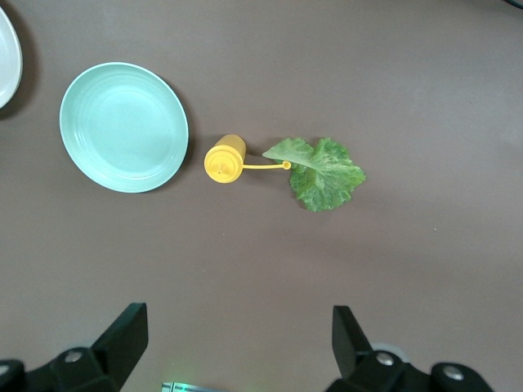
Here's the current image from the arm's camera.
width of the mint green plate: 0.198 metres.
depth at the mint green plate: 0.507 metres.
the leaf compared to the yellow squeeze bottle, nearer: The yellow squeeze bottle.
